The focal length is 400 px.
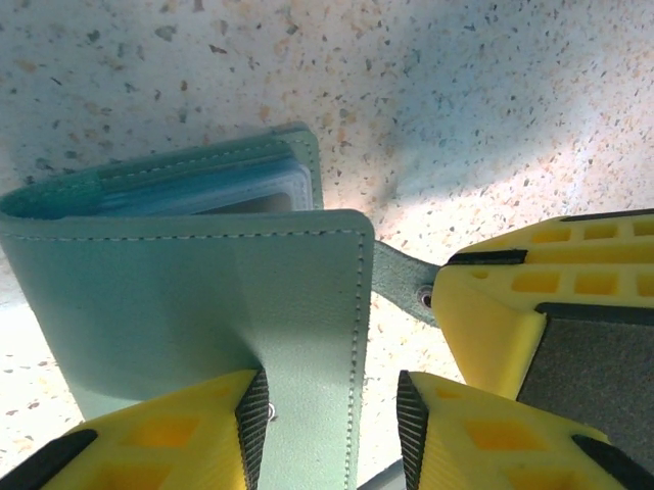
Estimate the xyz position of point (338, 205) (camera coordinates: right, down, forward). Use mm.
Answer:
(4, -13, 135)

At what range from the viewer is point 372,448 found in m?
0.212

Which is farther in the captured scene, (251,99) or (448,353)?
(448,353)

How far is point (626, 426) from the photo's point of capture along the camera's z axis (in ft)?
0.247

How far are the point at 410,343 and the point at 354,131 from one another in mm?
109

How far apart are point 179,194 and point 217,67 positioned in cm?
3.3

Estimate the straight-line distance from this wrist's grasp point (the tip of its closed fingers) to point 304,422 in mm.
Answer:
15

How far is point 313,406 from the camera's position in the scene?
9.7cm

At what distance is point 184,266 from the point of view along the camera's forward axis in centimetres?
7.8

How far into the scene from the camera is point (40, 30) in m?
0.079

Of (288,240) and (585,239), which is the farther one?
(585,239)

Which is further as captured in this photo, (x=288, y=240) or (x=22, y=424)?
(x=22, y=424)

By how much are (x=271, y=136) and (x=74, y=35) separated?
0.162ft

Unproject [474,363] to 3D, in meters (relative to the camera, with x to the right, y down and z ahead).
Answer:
(0.037, 0.030, 0.099)

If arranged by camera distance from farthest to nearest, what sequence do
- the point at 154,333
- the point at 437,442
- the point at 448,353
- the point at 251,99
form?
the point at 448,353 > the point at 251,99 > the point at 154,333 > the point at 437,442

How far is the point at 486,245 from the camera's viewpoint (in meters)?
0.118

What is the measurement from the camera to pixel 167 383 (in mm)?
92

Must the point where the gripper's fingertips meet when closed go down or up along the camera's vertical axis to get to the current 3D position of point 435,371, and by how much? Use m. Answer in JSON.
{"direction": "down", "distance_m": 0.033}

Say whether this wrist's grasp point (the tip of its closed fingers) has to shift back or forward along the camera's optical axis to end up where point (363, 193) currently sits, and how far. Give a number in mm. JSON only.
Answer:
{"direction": "forward", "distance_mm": 45}

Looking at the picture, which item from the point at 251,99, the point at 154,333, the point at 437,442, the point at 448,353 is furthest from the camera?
the point at 448,353

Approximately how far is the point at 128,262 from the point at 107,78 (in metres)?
0.043

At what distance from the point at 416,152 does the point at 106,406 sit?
0.122 m

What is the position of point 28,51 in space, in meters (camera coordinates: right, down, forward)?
(-0.060, -0.039, 0.080)

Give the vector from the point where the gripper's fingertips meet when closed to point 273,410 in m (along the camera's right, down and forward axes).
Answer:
(-0.014, 0.007, 0.004)

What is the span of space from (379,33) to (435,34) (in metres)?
0.022

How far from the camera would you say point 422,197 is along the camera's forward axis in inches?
6.04

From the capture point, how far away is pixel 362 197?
138 millimetres
